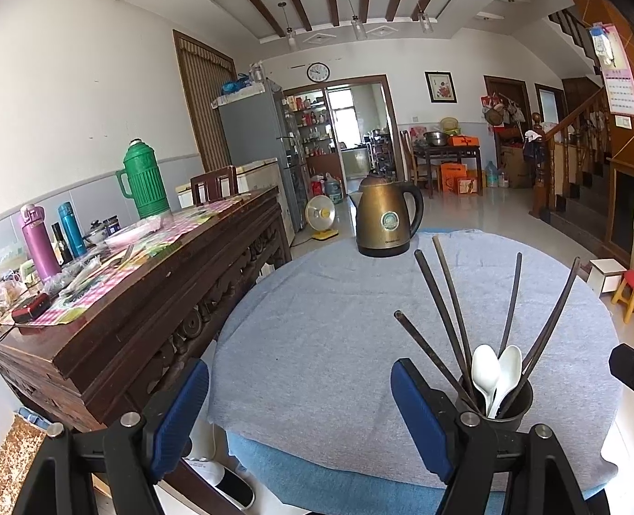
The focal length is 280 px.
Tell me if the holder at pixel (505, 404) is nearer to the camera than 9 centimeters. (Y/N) N
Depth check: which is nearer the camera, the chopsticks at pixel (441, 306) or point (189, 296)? the chopsticks at pixel (441, 306)
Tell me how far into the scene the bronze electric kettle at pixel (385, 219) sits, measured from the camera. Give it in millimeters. 725 millimeters
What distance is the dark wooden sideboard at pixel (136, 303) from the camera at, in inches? 13.7 inches
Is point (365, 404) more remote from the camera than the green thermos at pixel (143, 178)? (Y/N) N
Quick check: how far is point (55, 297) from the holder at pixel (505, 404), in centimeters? 72.7 centimeters
